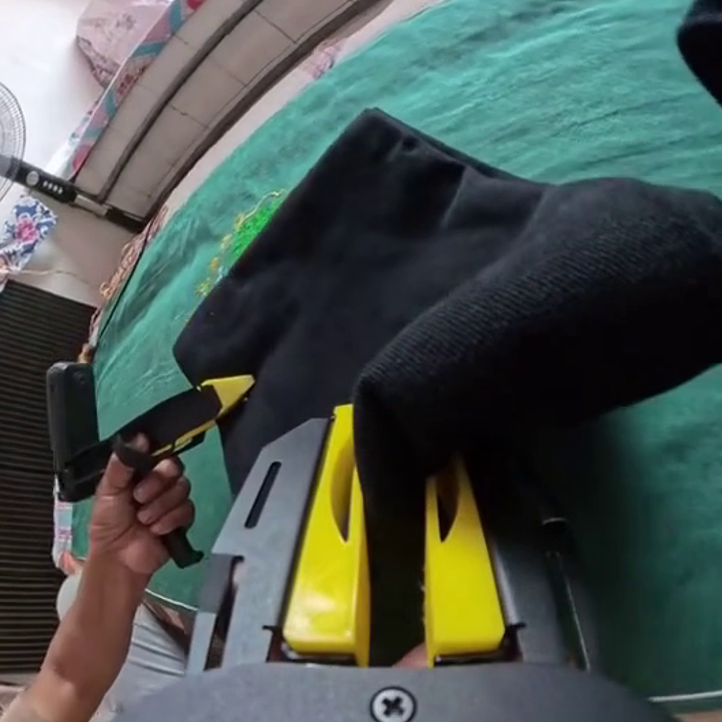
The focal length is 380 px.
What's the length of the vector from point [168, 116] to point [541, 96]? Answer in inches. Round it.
About 136 in.

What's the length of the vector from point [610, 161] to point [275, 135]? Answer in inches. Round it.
About 49 in.

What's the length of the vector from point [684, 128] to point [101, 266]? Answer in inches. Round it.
About 171 in.

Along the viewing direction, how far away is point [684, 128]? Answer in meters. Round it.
I'd estimate 0.43 m.

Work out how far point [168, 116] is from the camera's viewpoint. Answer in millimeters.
2862 mm from the camera.

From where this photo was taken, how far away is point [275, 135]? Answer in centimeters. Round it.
135 cm.

